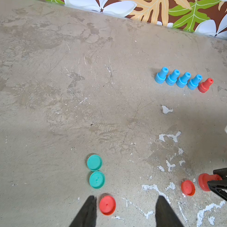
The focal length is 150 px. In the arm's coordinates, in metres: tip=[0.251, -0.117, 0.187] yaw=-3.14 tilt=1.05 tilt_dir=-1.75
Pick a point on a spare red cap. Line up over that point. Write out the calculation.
Spare red cap: pixel (107, 204)
Where the gripper would land: (93, 213)
Error right in the picture ~ 0.020 m
Error up in the picture ~ 0.012 m
Picture right, in the arm's axes = (cos(yaw), sin(yaw)) = (cos(-3.14), sin(-3.14)) = (-1.000, -0.002)
Picture up, in the arm's axes = (-sin(yaw), cos(yaw)) = (0.002, -1.000)
Move = error right * picture right + error up * picture up = 0.020 * (-1.000, -0.002) + 0.012 * (0.002, -1.000) = (-0.020, -0.012) m
Target = tip + move = (0.251, -0.117) + (-0.020, -0.012) = (0.231, -0.129) m
Length of the move = sqrt((-0.020)**2 + (-0.012)**2) = 0.023 m
Lined up before moving (within 0.02 m)? 0.023 >= 0.02, so no
